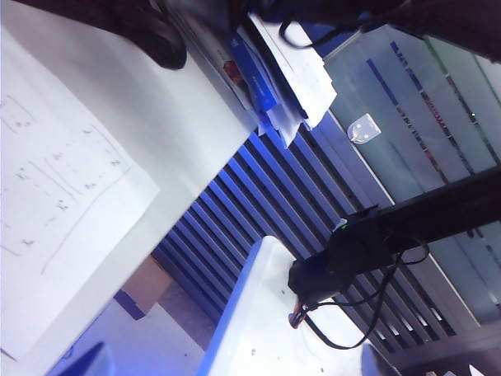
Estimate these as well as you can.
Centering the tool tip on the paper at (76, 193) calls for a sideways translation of 158 millimeters to the left.
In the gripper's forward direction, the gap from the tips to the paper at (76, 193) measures 215 millimeters.
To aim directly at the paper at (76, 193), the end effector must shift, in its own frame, down.
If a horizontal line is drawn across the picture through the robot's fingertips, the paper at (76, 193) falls above it.
